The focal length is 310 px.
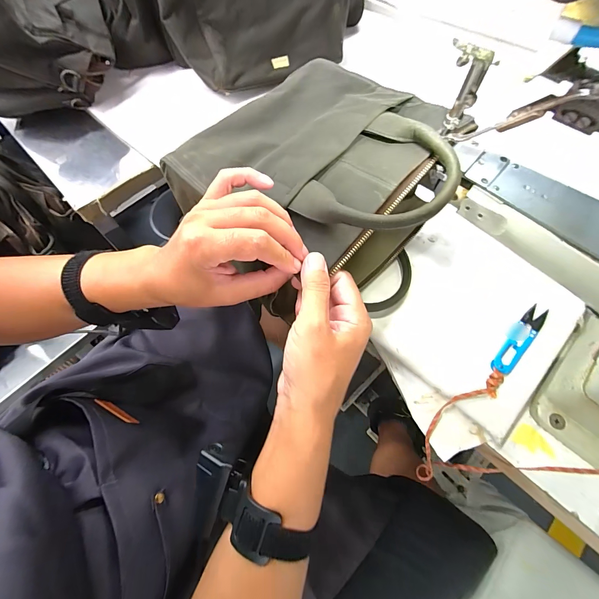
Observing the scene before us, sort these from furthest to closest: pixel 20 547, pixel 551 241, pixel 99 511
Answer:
1. pixel 99 511
2. pixel 551 241
3. pixel 20 547

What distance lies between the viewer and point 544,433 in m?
0.32

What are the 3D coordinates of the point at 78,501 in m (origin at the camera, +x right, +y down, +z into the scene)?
(-0.196, 0.179, 0.271)

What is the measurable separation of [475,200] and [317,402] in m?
0.22

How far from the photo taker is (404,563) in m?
0.38

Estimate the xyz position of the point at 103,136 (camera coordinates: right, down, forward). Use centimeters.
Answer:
(-33.0, -27.4, 51.5)

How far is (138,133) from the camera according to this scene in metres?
0.55

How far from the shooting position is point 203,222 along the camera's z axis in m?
0.23

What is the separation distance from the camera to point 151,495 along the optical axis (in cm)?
29.7

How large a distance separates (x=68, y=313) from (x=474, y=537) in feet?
1.86

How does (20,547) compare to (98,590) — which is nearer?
(20,547)

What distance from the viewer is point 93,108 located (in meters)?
0.53

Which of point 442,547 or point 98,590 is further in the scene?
point 442,547

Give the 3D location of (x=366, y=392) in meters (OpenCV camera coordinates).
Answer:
(0.222, 0.306, 1.007)

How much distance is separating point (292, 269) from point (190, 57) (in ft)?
1.45

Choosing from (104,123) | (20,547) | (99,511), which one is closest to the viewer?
(20,547)

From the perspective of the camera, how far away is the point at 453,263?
1.230ft

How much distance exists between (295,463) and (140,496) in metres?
0.18

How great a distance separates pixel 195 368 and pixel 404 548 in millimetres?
370

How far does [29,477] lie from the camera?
222 mm

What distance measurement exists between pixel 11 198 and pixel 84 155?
192 mm

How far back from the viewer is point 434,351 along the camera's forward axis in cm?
33.8

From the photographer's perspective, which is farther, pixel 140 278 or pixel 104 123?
pixel 104 123
